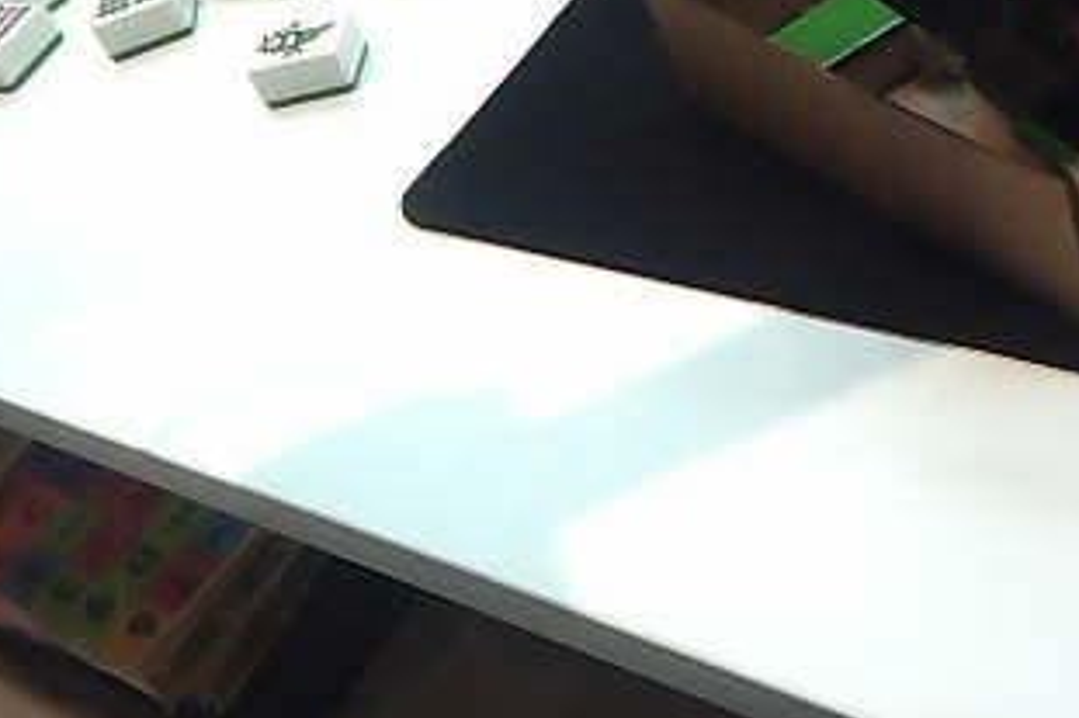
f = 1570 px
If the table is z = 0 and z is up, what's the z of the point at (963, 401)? 0.000 m
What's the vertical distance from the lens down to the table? 0.349 m
